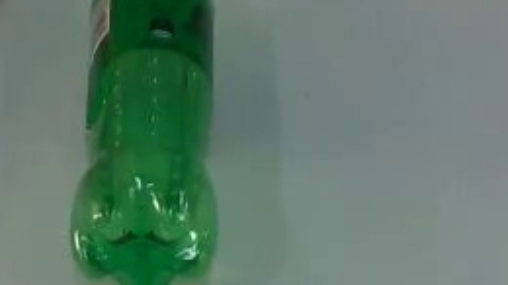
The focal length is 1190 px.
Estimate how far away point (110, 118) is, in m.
0.51
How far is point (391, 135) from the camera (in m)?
0.57
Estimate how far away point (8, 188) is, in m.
0.55
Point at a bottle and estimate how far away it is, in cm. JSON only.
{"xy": [143, 211], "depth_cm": 47.5}
